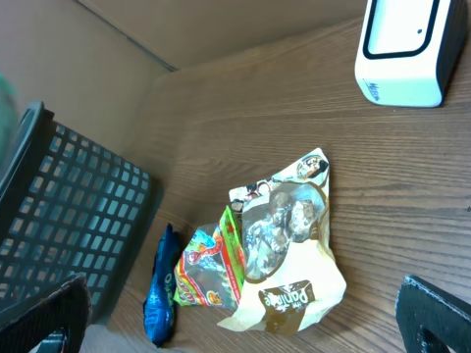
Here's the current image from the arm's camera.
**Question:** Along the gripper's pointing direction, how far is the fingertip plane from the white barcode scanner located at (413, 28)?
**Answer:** Approx. 27.7 centimetres.

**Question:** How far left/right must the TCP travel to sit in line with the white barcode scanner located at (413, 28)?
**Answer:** Maybe 17.0 centimetres right.

